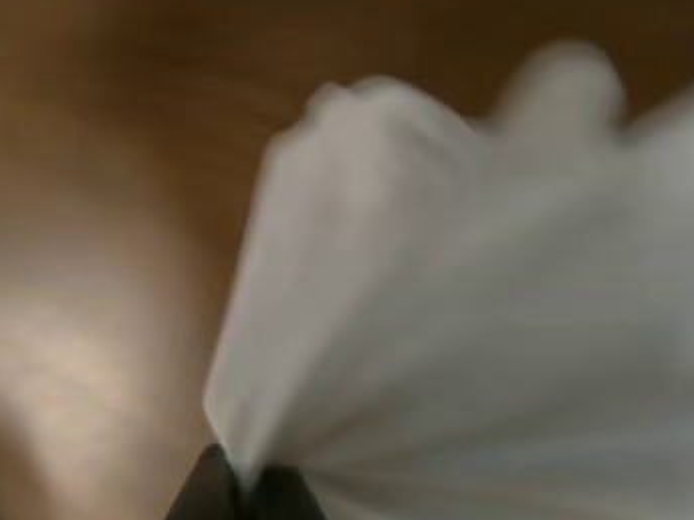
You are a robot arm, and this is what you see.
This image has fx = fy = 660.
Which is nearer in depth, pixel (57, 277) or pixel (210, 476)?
Out of pixel (57, 277) and pixel (210, 476), closest to the camera is pixel (210, 476).
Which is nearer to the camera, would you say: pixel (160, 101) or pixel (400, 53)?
In the depth comparison of pixel (160, 101) and pixel (400, 53), the closer one is pixel (400, 53).
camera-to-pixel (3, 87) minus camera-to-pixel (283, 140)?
In this image, pixel (3, 87) is behind pixel (283, 140) by roughly 10.4 centimetres.
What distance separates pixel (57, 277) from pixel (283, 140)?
Between pixel (57, 277) and pixel (283, 140), the distance is 19.3 centimetres.
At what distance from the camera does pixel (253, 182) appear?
Looking through the camera, pixel (253, 182) is about 36.5 centimetres away.
